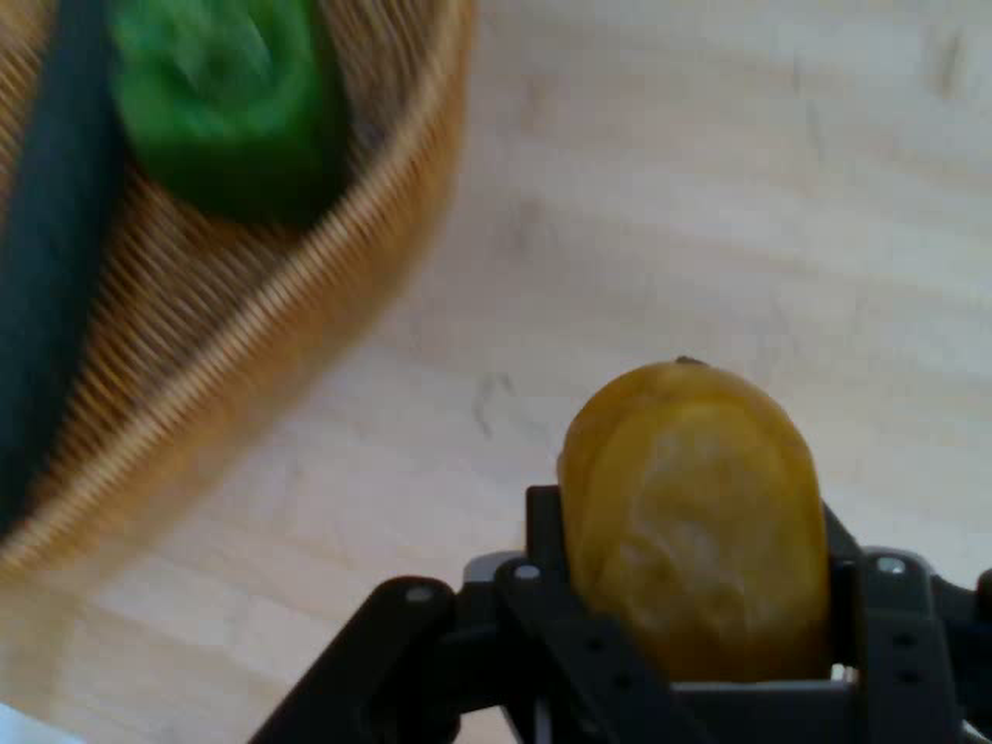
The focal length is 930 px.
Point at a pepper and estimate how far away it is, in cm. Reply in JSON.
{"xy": [233, 101], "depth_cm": 29.4}
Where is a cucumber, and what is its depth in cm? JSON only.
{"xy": [55, 233], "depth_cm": 30.9}
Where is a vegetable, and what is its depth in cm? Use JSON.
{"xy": [696, 520], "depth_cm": 13.9}
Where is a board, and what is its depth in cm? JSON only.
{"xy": [746, 203], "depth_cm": 33.6}
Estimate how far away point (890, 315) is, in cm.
31.7
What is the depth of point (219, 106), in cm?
29.4
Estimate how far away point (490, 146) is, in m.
0.363
